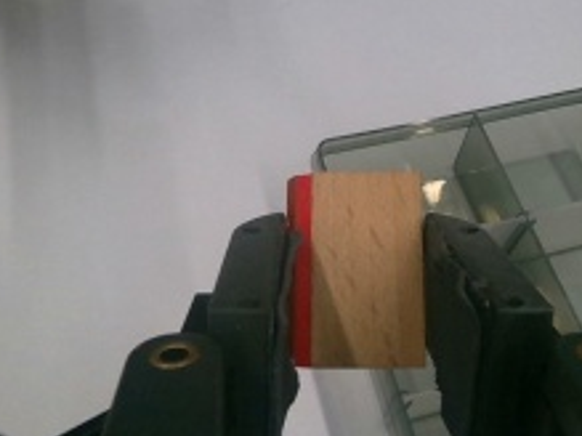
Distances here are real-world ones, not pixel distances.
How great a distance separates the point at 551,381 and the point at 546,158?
0.21 metres

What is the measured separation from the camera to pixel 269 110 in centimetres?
27.7

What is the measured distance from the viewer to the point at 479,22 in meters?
0.30

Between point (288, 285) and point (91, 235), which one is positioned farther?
point (91, 235)

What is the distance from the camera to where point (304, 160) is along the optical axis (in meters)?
0.26

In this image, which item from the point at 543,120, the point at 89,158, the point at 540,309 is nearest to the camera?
the point at 540,309

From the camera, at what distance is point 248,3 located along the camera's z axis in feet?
1.03

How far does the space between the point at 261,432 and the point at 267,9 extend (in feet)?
0.91

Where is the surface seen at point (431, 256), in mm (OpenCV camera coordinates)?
(21, 6, 87)

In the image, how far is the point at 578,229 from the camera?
8.68 inches

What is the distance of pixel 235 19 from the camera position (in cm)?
30.7

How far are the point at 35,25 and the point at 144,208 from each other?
0.13 metres

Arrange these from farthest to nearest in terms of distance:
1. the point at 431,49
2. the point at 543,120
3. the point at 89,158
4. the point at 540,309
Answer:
the point at 431,49, the point at 89,158, the point at 543,120, the point at 540,309

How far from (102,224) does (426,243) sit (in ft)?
0.62

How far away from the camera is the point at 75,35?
302 millimetres

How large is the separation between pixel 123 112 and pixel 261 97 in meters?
0.07

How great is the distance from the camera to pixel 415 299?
8.8 centimetres

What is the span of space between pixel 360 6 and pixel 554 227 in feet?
0.54

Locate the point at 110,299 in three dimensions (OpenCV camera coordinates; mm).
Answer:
(-72, 32, 231)

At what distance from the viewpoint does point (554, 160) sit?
25.9 cm

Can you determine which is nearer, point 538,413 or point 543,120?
point 538,413

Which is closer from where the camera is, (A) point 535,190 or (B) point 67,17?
(A) point 535,190

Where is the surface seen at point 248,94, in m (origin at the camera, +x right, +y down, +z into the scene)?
(-0.020, -0.060, 0.282)
